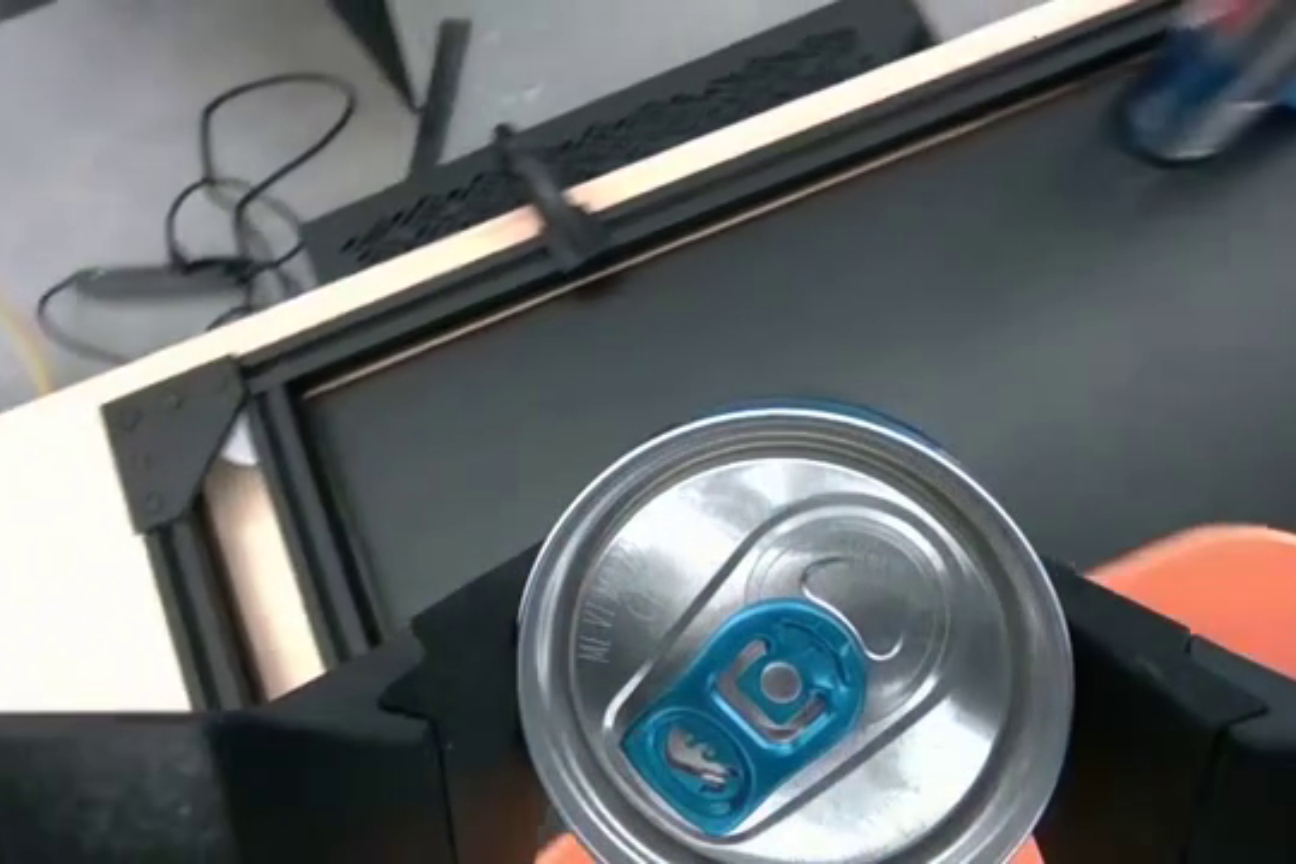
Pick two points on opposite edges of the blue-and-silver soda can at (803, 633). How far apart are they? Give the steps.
Real size ≈ 5.2 cm
Endpoints: (522, 633), (1064, 633)
Apparent size = 1064 - 522 = 542 px
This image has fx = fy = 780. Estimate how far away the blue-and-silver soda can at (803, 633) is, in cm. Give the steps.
Depth = focal length · real size / apparent size = 780 · 5.2 / 542 = 7.5 cm
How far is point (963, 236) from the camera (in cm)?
36.4
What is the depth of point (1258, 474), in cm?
34.0
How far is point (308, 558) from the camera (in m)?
0.32
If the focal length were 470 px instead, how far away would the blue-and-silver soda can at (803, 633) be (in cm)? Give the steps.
Depth = focal length · real size / apparent size = 470 · 5.2 / 542 = 4.5 cm
